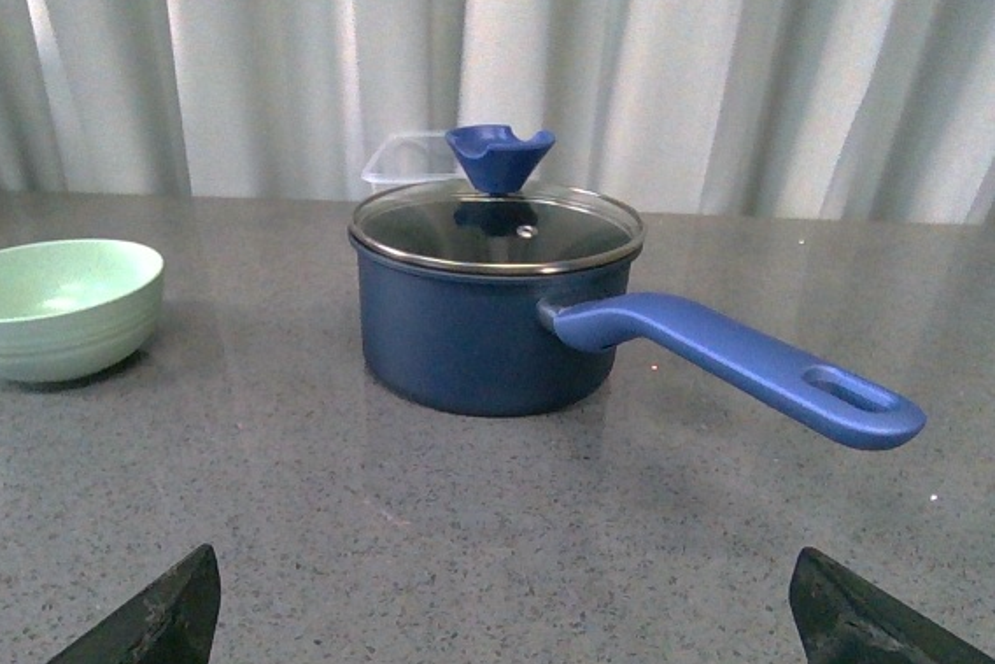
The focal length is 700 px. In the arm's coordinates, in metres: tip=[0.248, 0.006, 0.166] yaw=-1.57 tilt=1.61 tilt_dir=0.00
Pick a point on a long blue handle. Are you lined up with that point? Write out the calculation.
Long blue handle: pixel (860, 414)
Going straight down, the gripper lands: below the image
Gap right in the image ~ 0.123 m
Gap up in the image ~ 0.111 m
Image right, in the arm's axes = (cos(yaw), sin(yaw)) = (cos(-1.57), sin(-1.57)) = (0.001, -1.000)
Image up, in the arm's axes = (-sin(yaw), cos(yaw)) = (1.000, 0.001)
Move = gap right * image right + gap up * image up = 0.123 * (0.001, -1.000) + 0.111 * (1.000, 0.001) = (0.111, -0.123) m
Goal = tip + move = (0.248, 0.006) + (0.111, -0.123) = (0.359, -0.117) m
Length of the move = sqrt(0.111**2 + (-0.123)**2) = 0.166 m
Lined up (within 0.02 m)? 0.166 >= 0.02, so no
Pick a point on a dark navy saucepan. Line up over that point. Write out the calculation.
Dark navy saucepan: pixel (498, 309)
Going straight down, the gripper lands: below the image
Gap right in the image ~ 0.022 m
Gap up in the image ~ 0.259 m
Image right, in the arm's axes = (cos(yaw), sin(yaw)) = (cos(-1.57), sin(-1.57)) = (0.001, -1.000)
Image up, in the arm's axes = (-sin(yaw), cos(yaw)) = (1.000, 0.001)
Move = gap right * image right + gap up * image up = 0.022 * (0.001, -1.000) + 0.259 * (1.000, 0.001) = (0.259, -0.022) m
Goal = tip + move = (0.248, 0.006) + (0.259, -0.022) = (0.507, -0.016) m
Length of the move = sqrt(0.259**2 + (-0.022)**2) = 0.260 m
Lined up before the move (within 0.02 m)? 0.260 >= 0.02, so no
